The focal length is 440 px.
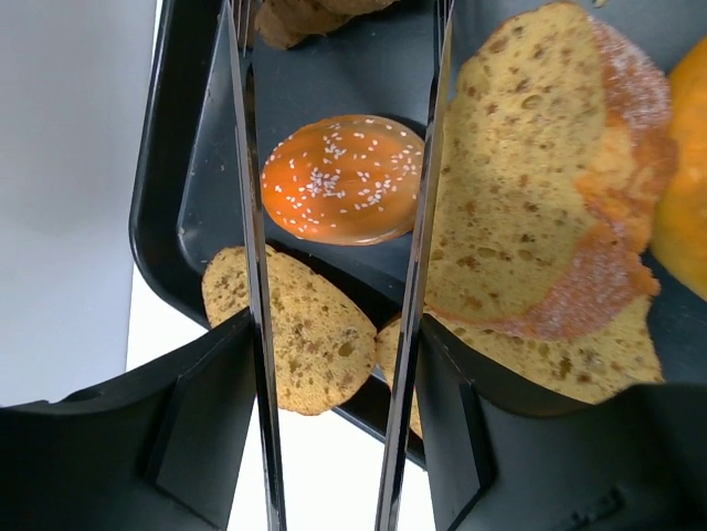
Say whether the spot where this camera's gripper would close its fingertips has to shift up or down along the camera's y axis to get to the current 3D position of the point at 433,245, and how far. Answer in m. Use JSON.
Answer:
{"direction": "up", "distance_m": 0.026}

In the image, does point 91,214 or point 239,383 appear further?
point 91,214

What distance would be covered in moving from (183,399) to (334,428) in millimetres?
185

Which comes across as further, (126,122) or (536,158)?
(126,122)

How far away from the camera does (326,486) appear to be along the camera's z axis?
267 mm

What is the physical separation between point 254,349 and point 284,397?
71 mm

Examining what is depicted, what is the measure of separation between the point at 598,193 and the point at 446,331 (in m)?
0.060

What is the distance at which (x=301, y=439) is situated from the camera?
26.7cm

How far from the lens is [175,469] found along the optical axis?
0.262 feet

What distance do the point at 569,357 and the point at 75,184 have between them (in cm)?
25.6

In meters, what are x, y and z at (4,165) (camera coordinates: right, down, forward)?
(-0.162, -0.048, 0.199)

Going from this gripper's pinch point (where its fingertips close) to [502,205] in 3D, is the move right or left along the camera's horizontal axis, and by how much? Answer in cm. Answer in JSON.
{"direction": "right", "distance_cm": 5.6}

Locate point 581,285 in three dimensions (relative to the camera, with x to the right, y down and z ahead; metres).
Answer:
(0.068, 0.005, 0.128)

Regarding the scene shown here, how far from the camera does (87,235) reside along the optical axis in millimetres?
252

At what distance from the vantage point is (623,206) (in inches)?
4.93

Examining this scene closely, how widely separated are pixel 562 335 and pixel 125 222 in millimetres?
255

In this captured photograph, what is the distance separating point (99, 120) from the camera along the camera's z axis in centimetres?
23.2

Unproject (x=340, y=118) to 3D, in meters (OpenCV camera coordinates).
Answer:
(-0.005, -0.062, 0.178)

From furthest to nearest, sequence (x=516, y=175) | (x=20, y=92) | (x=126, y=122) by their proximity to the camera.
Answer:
(x=126, y=122)
(x=20, y=92)
(x=516, y=175)

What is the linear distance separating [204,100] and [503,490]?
23.7 cm

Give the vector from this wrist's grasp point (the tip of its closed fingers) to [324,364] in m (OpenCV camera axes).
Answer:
(-0.007, 0.026, 0.047)

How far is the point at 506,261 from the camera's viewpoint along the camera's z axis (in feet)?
0.467

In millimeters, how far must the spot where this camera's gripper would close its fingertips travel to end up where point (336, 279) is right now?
78

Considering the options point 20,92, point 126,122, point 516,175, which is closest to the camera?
point 516,175

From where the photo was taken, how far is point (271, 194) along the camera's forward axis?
18.2 centimetres

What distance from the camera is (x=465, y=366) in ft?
0.304

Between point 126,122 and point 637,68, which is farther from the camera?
point 126,122
